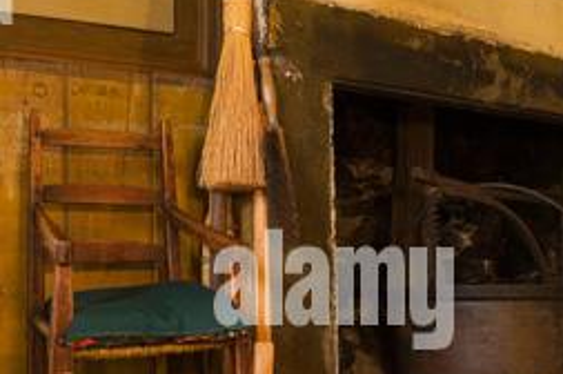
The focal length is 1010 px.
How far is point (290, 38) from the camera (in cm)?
206.7
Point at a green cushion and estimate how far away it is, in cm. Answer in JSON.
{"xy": [145, 312], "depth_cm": 180.1}
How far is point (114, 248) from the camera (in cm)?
208.2
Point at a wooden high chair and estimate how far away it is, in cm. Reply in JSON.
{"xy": [101, 341], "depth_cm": 174.0}
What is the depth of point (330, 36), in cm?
212.4
